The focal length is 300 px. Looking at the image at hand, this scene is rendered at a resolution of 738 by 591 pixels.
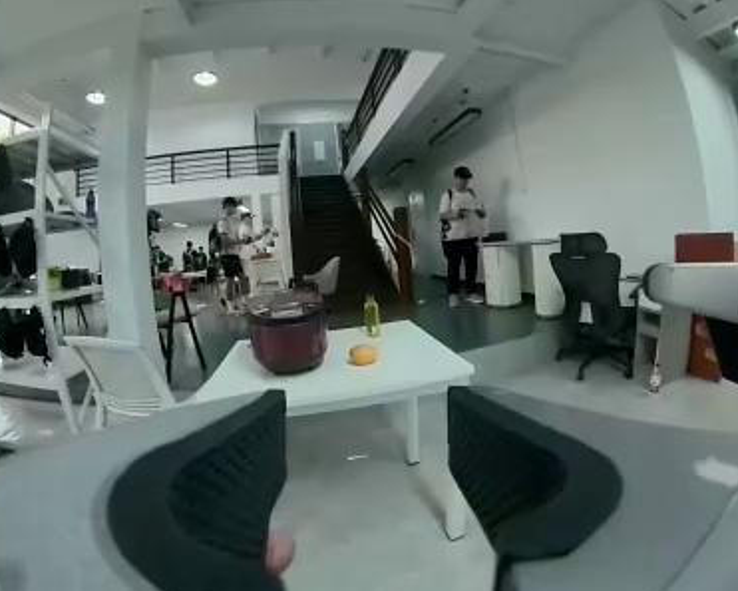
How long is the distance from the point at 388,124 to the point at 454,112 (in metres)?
0.925

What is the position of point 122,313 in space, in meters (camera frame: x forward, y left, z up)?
(1.455, 1.421, -0.154)

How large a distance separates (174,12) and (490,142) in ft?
11.867

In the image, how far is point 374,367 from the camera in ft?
3.063

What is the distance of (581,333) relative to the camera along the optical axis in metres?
1.957

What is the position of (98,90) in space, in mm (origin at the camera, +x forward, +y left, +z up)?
(3993, 5753, 4063)

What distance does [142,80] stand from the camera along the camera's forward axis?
4.340 ft

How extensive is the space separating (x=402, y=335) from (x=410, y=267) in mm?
2712

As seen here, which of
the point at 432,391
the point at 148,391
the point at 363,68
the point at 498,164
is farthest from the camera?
the point at 363,68

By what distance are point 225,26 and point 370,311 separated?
1956 millimetres

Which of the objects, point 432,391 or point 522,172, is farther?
point 522,172

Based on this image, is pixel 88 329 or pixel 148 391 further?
pixel 88 329

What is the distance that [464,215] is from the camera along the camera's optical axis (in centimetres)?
331.2

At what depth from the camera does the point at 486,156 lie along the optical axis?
355.5 cm

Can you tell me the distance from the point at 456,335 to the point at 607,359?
1.291 metres

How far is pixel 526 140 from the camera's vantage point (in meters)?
2.823

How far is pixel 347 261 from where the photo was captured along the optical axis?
4.862 m

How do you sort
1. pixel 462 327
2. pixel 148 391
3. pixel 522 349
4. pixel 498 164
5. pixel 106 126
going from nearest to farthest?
1. pixel 148 391
2. pixel 106 126
3. pixel 522 349
4. pixel 462 327
5. pixel 498 164

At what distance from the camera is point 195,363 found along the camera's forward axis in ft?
7.513

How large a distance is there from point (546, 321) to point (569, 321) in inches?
19.55

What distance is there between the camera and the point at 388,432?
1.806 metres

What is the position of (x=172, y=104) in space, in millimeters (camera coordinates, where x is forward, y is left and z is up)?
(5245, 4608, 4275)

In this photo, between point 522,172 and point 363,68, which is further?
point 363,68
